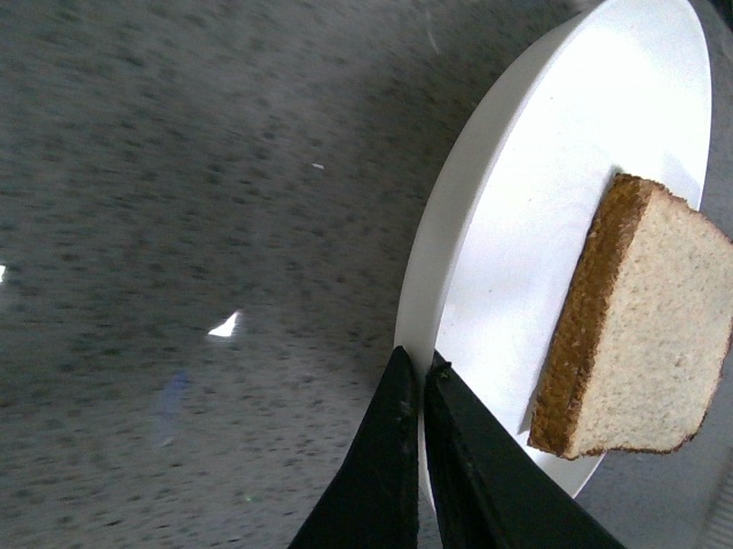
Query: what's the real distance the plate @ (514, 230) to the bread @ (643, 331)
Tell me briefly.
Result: 0.069 m
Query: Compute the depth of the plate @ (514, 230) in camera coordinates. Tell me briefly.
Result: Roughly 0.145 m from the viewpoint.
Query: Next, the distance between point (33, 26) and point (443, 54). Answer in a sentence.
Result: They're about 0.111 m apart.
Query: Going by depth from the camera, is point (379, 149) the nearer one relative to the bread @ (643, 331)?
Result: Yes.
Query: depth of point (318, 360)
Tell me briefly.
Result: Approximately 0.145 m.
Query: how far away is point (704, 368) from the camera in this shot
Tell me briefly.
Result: Close to 0.196 m.
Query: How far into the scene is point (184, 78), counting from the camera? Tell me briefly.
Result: 0.109 m or so.
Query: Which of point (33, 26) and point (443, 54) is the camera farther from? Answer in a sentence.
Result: I think point (443, 54).
